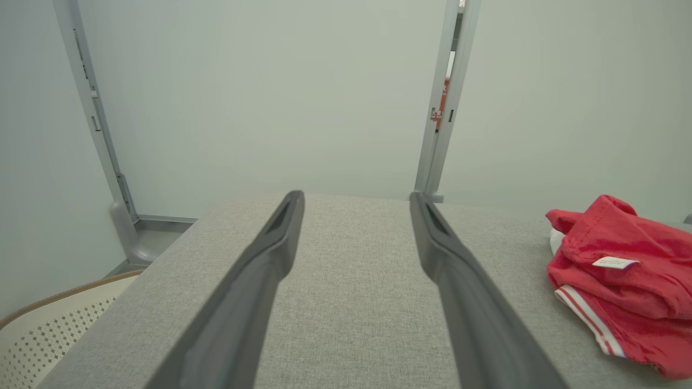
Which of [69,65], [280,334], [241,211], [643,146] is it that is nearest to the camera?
[280,334]

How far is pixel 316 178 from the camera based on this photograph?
83.6 centimetres

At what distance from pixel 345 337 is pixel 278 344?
0.06m

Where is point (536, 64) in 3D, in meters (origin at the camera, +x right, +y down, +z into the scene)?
(0.500, -0.322, 0.682)

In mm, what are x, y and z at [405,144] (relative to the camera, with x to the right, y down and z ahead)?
(175, -123, 785)

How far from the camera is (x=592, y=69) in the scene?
680 millimetres

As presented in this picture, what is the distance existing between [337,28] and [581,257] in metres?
0.67

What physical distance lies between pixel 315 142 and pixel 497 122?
20.80 inches

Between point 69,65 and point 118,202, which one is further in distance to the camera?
point 118,202

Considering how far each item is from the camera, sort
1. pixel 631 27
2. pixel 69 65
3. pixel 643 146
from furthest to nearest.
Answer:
pixel 643 146
pixel 631 27
pixel 69 65

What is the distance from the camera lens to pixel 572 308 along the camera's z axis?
0.26 metres

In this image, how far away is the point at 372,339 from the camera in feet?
0.79

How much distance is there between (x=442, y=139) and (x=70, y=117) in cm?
89.7

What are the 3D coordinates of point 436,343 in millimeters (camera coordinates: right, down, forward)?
(82, 145, 240)

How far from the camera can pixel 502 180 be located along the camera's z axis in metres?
0.82

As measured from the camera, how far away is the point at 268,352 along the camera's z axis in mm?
228

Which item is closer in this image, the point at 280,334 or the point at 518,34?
the point at 280,334

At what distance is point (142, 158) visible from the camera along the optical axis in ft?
2.70

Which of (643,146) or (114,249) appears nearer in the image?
(114,249)

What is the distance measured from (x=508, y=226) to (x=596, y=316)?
199mm

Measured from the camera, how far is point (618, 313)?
0.763 ft

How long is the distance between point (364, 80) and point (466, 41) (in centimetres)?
27.6

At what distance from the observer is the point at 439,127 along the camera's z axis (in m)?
0.77
